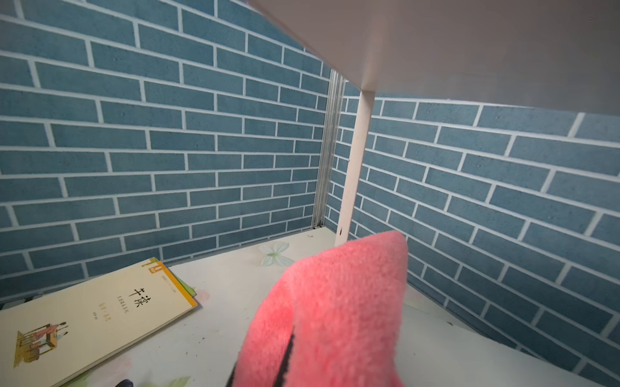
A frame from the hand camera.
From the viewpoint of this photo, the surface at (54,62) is 0.330m away.
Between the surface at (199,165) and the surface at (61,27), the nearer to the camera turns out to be the surface at (61,27).
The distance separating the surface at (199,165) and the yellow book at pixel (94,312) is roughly 0.297m.
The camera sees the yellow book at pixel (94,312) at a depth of 0.332m.
